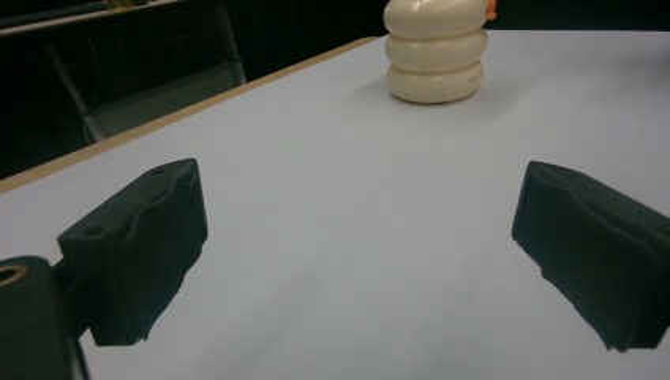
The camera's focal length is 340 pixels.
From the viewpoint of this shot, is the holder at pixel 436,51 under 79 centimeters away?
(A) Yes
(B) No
(A) Yes
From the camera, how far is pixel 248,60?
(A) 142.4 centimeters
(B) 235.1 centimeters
(B) 235.1 centimeters
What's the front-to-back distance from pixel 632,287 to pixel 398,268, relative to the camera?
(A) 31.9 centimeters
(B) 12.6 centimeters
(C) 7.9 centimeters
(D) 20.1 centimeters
(B) 12.6 centimeters
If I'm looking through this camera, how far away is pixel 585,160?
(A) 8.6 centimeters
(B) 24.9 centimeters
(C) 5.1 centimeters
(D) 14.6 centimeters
(B) 24.9 centimeters
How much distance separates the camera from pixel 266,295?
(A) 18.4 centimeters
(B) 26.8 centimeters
(A) 18.4 centimeters
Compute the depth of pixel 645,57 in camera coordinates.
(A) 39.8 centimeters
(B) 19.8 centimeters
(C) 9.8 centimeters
(A) 39.8 centimeters
